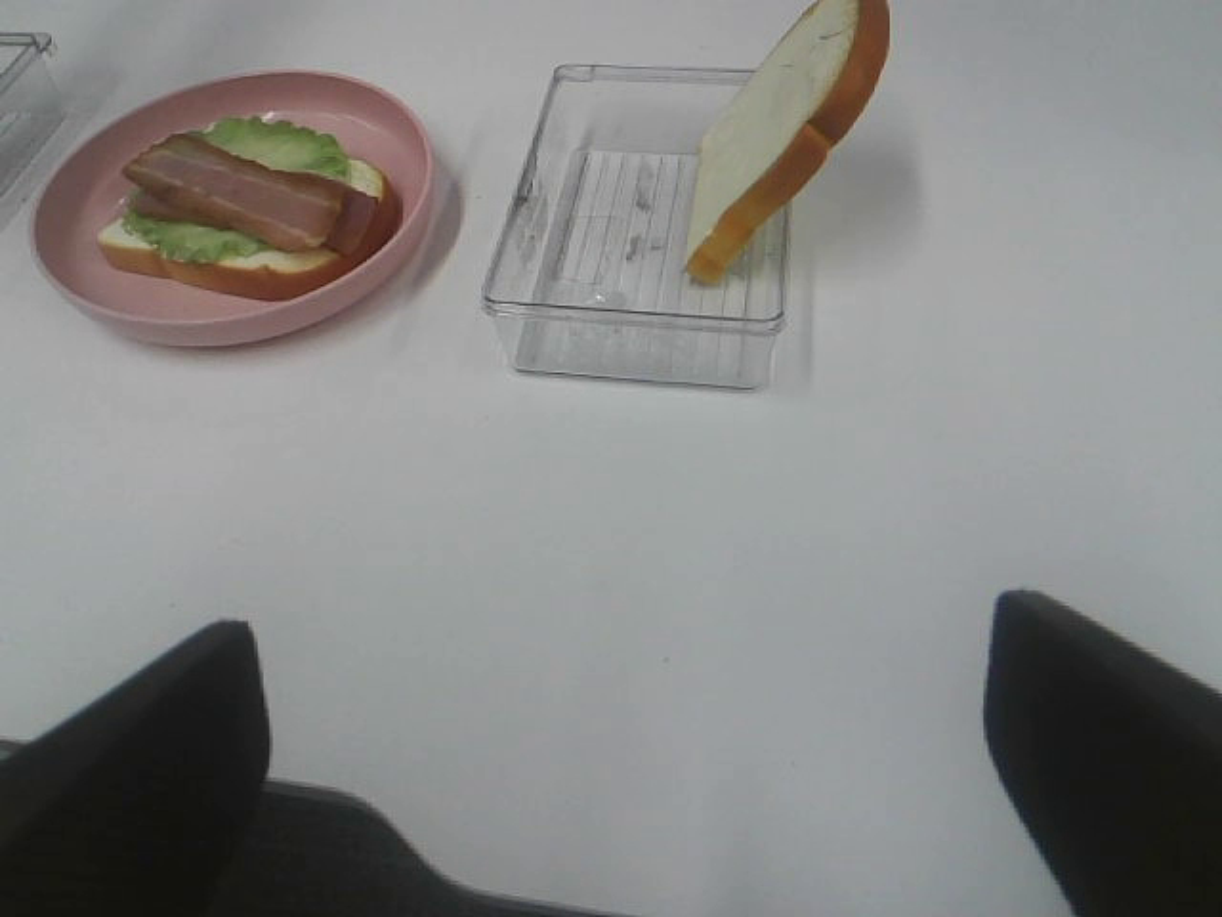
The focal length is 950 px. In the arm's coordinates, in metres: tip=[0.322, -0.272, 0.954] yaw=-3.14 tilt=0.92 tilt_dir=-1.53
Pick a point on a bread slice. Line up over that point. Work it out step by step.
Bread slice: at (799, 104)
Going straight down, the gripper lands at: (634, 884)
Offset right in the image ≈ 0.079 m
Offset up in the image ≈ 0.302 m
Image right, in the arm's axes = (cos(yaw), sin(yaw)) = (cos(-3.14), sin(-3.14)) = (-1.000, -0.002)
Image up, in the arm's axes = (-sin(yaw), cos(yaw)) = (0.002, -1.000)
Move = offset right × image right + offset up × image up = 0.079 × (-1.000, -0.002) + 0.302 × (0.002, -1.000) = (-0.078, -0.302) m
Target = tip + move = (0.322, -0.272) + (-0.078, -0.302) = (0.244, -0.574) m
Length of the move = √((-0.078)² + (-0.302)²) = 0.312 m
Already lined up (within 0.02 m)? 0.312 ≥ 0.02, so no
